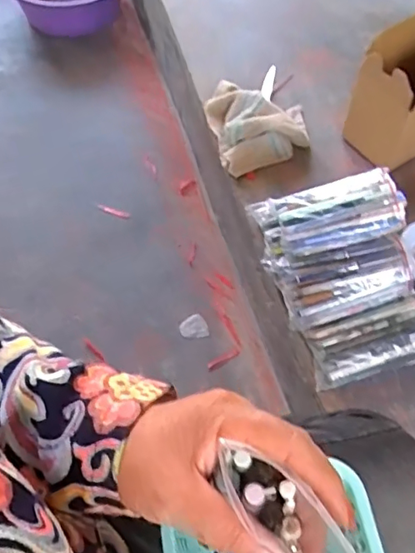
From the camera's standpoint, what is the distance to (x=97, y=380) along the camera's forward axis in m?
0.302

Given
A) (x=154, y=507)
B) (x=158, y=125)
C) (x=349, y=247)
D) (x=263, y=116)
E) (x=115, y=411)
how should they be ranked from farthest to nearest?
(x=158, y=125)
(x=263, y=116)
(x=349, y=247)
(x=115, y=411)
(x=154, y=507)

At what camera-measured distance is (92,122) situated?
1.136 metres

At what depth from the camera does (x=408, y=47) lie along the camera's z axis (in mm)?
770

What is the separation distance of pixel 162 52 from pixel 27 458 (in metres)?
1.038

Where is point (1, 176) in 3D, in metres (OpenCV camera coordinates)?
(-0.399, -0.194, 1.067)

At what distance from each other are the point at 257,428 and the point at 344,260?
0.457 meters

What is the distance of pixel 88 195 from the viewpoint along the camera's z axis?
1037 millimetres

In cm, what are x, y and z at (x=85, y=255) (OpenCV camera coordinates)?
(-22.4, -3.9, 100.9)

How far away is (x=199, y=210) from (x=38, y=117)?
419 millimetres

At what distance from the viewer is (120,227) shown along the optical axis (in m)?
1.016

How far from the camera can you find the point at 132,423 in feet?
0.905

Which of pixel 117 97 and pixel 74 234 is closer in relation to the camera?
pixel 74 234

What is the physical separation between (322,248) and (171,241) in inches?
14.78

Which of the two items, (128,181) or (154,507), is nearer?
(154,507)

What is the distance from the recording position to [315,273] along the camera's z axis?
0.680 m

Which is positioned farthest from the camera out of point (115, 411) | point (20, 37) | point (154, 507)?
point (20, 37)

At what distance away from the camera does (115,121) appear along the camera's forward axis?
1.135m

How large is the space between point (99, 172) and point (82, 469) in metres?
0.848

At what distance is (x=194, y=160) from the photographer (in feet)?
3.562

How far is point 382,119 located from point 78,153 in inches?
23.12

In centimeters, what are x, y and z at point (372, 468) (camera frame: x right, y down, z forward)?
(11.9, 13.9, 39.1)

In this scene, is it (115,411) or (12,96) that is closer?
(115,411)
